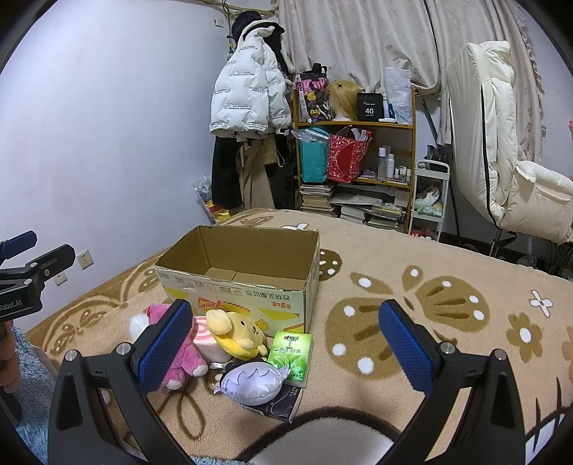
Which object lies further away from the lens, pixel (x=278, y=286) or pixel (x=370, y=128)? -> pixel (x=370, y=128)
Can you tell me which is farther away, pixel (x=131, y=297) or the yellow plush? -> pixel (x=131, y=297)
